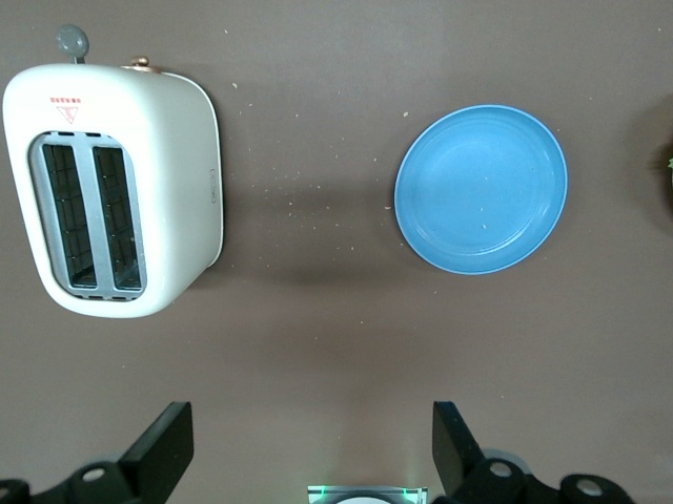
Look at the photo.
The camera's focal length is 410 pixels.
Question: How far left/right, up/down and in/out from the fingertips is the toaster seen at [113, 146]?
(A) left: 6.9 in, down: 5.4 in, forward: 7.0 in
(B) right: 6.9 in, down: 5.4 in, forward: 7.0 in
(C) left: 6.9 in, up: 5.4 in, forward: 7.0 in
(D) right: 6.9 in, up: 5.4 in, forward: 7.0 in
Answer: C

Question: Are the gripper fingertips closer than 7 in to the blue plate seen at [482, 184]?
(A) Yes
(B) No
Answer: B

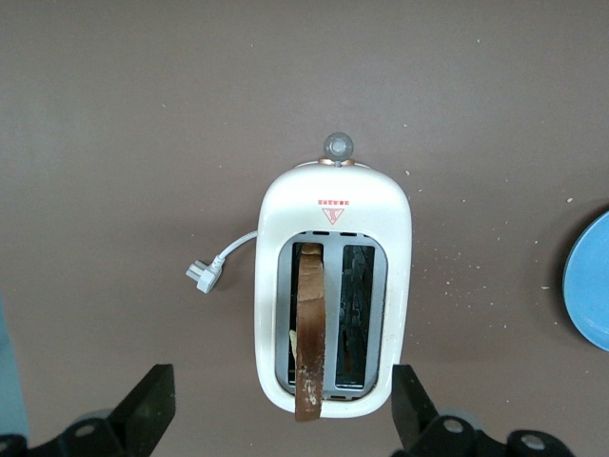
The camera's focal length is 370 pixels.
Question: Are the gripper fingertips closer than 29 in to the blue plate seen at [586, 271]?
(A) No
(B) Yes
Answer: B

